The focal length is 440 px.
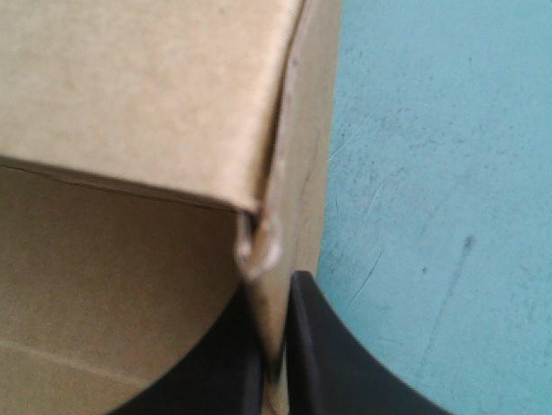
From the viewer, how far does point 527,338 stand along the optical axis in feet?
1.001

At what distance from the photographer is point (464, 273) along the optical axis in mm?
315

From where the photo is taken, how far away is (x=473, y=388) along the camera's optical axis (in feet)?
0.990

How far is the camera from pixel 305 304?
0.325 feet

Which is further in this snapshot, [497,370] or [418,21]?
[418,21]

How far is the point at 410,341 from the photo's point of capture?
0.309 metres

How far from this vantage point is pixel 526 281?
0.312m

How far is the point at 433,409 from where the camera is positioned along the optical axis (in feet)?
0.213

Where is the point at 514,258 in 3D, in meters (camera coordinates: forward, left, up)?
(0.315, -0.167, -0.036)

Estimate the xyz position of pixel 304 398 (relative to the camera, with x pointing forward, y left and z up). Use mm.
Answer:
(67, -4, -28)

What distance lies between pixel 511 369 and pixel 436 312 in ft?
0.191

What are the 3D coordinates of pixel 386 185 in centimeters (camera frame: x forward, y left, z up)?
(33.1, -8.2, 1.6)

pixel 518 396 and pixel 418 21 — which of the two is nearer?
pixel 518 396

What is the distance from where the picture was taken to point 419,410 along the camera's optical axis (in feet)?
0.210

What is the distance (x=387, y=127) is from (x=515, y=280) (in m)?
0.140

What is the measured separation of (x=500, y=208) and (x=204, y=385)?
1.008 feet

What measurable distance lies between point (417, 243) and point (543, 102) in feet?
0.483

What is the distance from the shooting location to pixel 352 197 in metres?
0.330

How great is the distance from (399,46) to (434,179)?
0.368 ft

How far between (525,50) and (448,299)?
204 millimetres
